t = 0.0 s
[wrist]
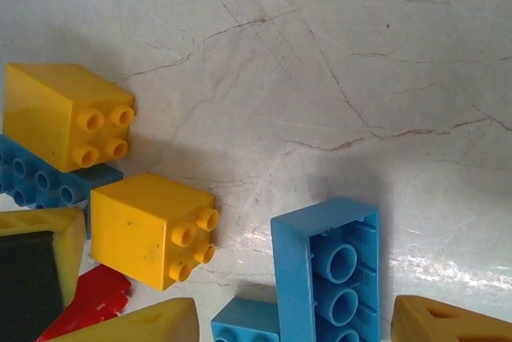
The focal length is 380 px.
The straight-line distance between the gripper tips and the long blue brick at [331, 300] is 3.2 cm.
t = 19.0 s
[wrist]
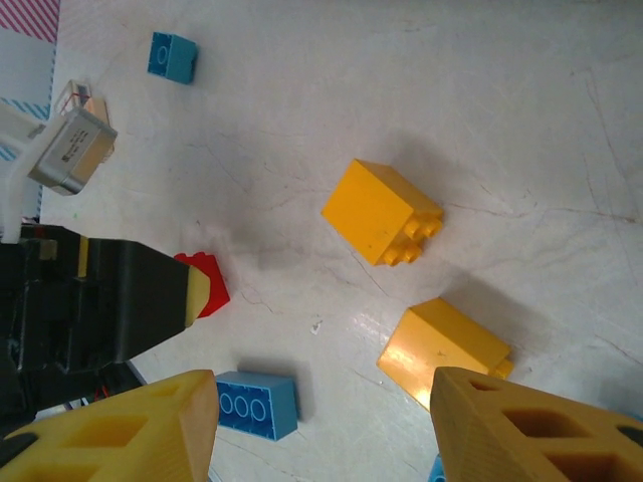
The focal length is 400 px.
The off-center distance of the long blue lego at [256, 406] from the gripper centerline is 3.9 cm left.
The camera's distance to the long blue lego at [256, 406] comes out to 24.5 cm.
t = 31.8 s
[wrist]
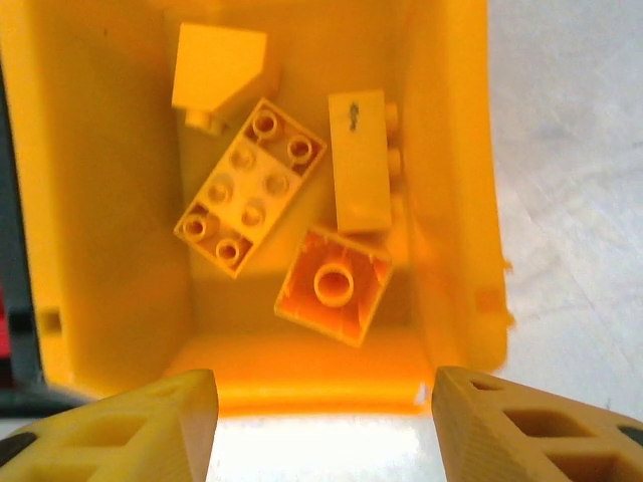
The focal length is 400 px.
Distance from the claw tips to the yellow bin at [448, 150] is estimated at 6.6 cm.
